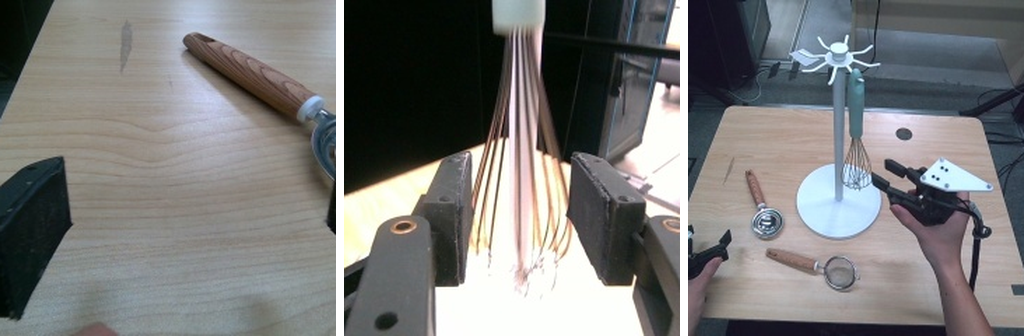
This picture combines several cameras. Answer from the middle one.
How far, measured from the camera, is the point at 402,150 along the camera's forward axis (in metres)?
1.235

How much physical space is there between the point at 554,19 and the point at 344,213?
120.3 cm

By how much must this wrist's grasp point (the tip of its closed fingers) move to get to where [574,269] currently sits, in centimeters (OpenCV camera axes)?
(7.0, 11.8, 26.2)

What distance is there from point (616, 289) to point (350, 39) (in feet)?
3.434

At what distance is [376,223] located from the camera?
46.2 cm

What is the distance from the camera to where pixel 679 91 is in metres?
3.467

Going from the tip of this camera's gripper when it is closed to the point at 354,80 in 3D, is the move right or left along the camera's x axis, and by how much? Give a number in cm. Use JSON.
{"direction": "left", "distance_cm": 54.4}

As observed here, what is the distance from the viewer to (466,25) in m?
1.239

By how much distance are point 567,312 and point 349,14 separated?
3.454ft

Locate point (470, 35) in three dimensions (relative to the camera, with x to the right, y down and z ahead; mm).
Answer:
(-174, -555, 1269)

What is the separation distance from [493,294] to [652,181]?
1733 millimetres

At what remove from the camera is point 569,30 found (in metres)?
1.318

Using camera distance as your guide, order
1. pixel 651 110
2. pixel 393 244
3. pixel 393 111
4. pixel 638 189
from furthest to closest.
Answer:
1. pixel 651 110
2. pixel 638 189
3. pixel 393 111
4. pixel 393 244

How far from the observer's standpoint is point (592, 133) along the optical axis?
5.256ft

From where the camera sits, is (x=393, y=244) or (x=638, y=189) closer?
(x=393, y=244)

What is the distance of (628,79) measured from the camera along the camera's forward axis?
1.717 meters

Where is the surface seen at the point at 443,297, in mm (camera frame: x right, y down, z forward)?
(-76, 145, 338)

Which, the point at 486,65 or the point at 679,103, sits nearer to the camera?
the point at 486,65

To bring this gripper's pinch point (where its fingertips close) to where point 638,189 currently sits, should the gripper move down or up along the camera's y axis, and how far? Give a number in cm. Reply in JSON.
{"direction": "down", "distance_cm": 11.8}

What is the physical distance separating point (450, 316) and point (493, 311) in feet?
0.146

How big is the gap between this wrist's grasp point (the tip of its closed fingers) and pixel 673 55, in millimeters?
1087

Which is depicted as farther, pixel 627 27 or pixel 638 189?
pixel 638 189

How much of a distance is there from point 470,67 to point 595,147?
769mm

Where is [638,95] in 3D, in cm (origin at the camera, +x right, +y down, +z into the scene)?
(78.4, -44.8, 190.4)

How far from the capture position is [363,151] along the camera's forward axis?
1131mm

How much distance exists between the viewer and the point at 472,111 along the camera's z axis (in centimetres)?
140.7

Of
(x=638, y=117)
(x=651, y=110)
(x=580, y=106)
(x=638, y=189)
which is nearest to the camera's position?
(x=580, y=106)
